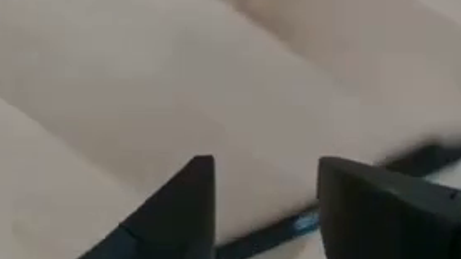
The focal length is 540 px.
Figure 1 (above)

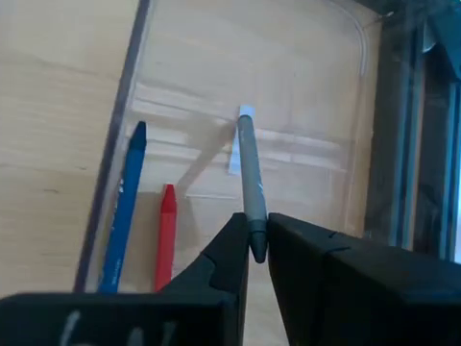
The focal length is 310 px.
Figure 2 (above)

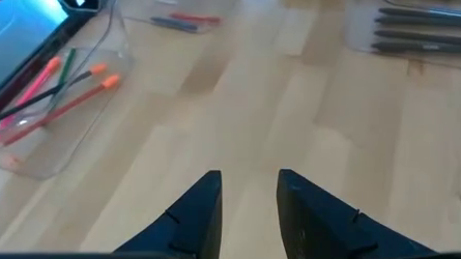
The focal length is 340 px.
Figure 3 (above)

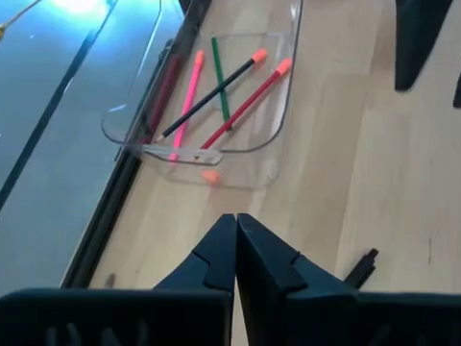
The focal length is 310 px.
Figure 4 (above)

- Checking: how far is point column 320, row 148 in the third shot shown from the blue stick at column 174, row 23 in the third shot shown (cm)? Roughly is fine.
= 33
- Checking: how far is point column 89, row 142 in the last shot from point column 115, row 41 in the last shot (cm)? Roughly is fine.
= 72
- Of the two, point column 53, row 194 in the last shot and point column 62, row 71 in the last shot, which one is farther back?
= point column 62, row 71 in the last shot
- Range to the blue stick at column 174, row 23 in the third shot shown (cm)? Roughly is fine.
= 56
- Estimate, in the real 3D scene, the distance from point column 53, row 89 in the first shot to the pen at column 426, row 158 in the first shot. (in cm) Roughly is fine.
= 17
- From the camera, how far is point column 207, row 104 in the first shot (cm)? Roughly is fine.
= 24
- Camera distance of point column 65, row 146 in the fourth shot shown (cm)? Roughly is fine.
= 156
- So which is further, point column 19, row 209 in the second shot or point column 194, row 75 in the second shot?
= point column 194, row 75 in the second shot
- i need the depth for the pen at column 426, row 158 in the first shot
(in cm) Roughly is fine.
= 24
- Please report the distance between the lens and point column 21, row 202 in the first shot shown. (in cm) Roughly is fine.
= 26
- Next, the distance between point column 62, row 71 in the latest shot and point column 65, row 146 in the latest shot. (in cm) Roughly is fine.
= 59
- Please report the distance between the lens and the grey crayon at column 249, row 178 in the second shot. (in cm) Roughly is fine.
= 12
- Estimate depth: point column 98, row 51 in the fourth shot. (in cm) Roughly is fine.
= 185
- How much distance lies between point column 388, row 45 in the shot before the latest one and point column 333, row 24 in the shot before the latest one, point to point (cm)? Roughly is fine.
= 9
